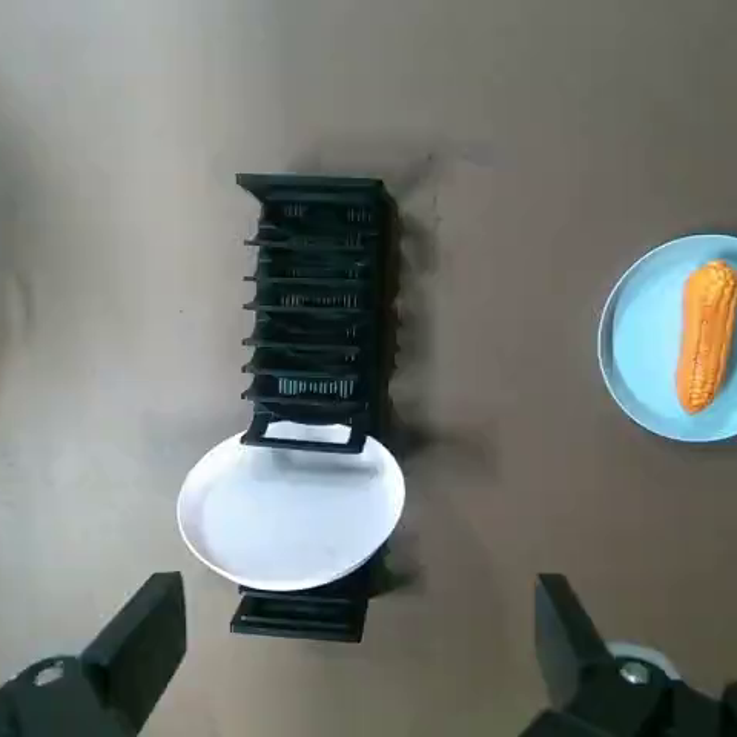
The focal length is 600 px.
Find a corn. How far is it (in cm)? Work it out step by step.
Pixel: (707, 333)
Edge pixels: (702, 408), (714, 260)
Size in the image = sqrt((714 - 702)**2 + (408 - 260)**2) = 148 px
Real size ~ 12.9 cm
Distance = focal length * real size / size in the image = 600 * 12.9 / 148 = 52.3 cm
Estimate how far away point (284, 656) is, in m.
0.62
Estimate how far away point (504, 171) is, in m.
0.54
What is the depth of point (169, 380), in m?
0.59
